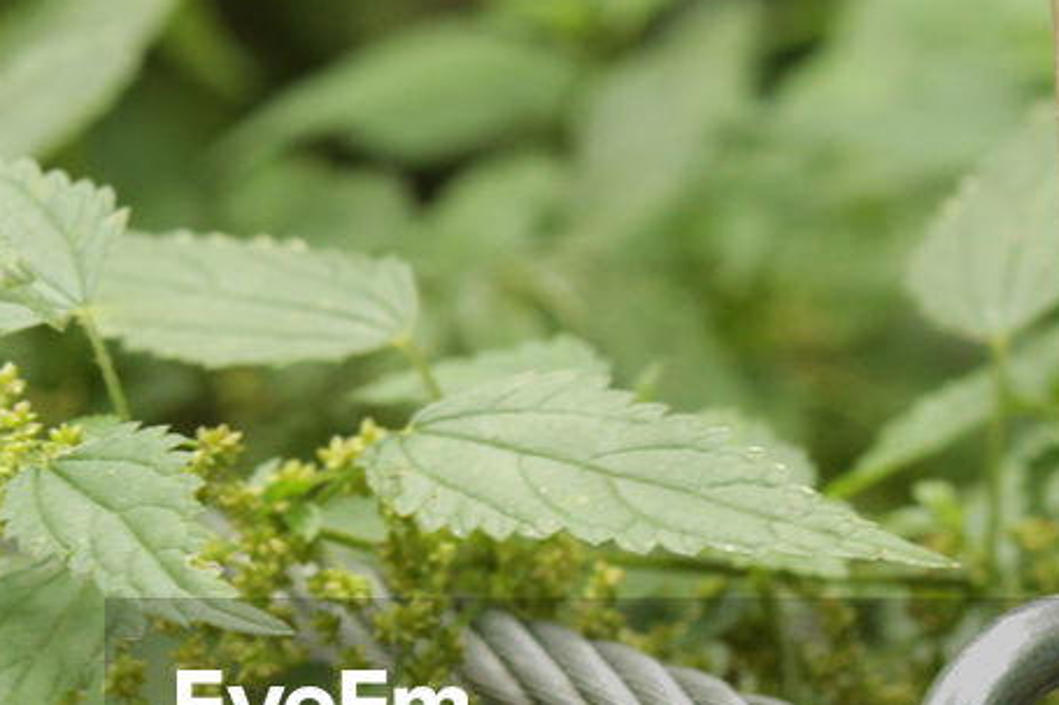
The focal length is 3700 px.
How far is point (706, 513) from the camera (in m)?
0.52
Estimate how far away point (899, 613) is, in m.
0.66
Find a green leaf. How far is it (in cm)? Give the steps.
Location: (613, 480)
Endpoints: (385, 438), (946, 564)
Size in the image = sqrt((946 - 385)**2 + (564 - 438)**2) = 575 px
Real size ~ 8.2 cm
Distance = focal length * real size / size in the image = 3700 * 8.2 / 575 = 52.8 cm
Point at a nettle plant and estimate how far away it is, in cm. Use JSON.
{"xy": [229, 531], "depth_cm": 56.3}
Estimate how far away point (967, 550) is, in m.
0.66
